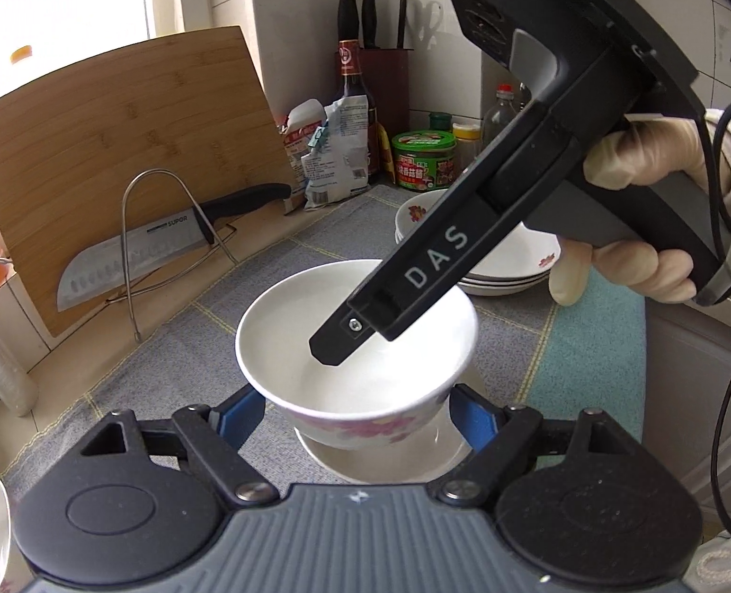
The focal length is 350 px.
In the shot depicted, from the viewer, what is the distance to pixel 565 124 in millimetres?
81

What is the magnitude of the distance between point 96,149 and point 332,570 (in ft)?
1.254

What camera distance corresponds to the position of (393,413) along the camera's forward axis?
0.106 metres

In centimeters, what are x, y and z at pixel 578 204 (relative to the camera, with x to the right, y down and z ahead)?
(8.0, -3.5, 11.1)

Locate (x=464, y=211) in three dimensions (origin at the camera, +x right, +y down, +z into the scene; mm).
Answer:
(25, -22, 85)

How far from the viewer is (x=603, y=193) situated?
106 millimetres

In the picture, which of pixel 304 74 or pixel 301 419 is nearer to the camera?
pixel 301 419

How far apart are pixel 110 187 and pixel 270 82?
12.18 inches

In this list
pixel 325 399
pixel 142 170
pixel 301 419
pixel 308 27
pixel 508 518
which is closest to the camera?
pixel 508 518

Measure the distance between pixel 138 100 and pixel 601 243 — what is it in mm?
415

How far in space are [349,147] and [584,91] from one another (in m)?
0.447

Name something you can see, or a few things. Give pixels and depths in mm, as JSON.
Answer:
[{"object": "cutting board", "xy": [125, 143], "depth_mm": 272}]

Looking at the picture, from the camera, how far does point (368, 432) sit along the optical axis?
0.114 m

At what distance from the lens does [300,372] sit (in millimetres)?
166

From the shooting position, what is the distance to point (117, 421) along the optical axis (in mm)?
75

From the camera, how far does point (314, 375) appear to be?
0.557ft

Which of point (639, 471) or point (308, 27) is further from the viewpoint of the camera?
point (308, 27)

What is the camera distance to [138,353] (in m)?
0.288
